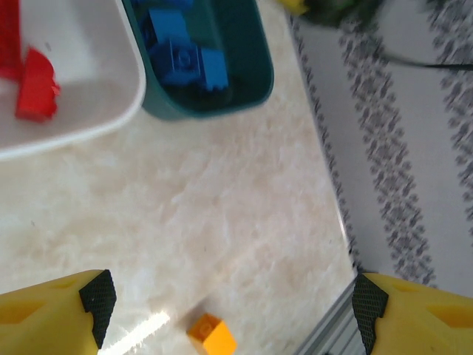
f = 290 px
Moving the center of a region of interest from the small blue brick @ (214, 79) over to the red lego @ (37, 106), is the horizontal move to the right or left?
Left
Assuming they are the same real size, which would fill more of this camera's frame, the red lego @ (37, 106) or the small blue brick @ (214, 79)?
The red lego
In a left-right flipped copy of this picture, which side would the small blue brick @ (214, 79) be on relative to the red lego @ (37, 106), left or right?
Left
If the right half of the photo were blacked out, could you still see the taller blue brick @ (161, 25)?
Yes
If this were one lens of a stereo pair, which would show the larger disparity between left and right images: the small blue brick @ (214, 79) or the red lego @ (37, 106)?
The red lego
